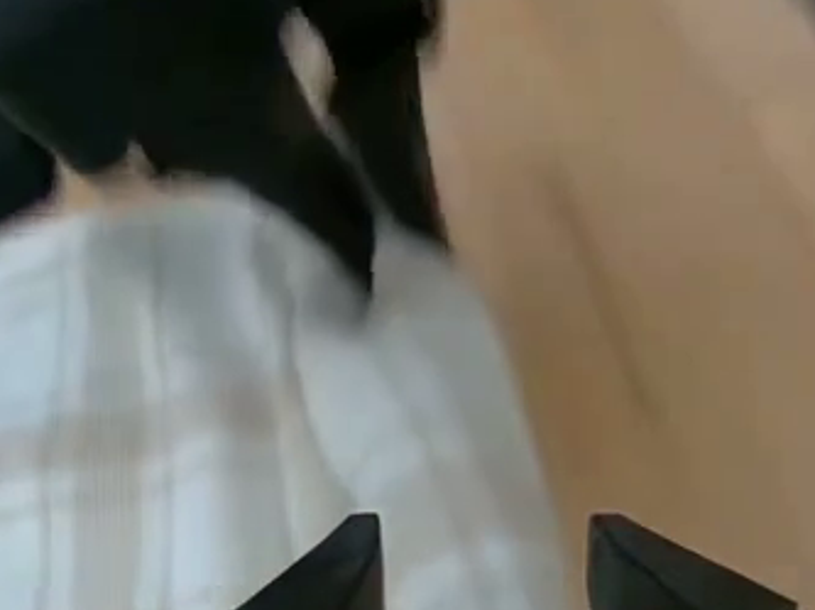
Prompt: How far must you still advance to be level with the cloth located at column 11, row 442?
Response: 14.3 centimetres.

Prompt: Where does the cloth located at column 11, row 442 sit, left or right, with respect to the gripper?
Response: Left.

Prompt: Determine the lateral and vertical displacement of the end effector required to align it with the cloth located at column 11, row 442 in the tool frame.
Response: Left by 14.2 centimetres / down by 3.7 centimetres.

